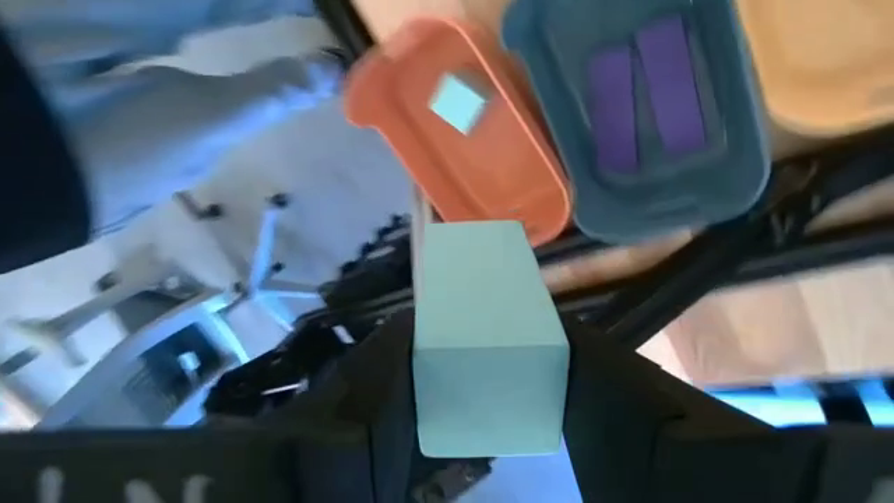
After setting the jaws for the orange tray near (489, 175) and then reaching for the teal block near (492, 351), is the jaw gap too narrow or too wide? too wide
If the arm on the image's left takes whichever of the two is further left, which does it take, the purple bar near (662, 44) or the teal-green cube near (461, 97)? the teal-green cube
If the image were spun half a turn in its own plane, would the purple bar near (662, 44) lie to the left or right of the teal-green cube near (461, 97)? left
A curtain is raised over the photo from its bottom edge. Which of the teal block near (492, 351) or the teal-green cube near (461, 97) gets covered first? the teal block
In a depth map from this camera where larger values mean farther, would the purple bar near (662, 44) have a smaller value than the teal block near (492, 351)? no
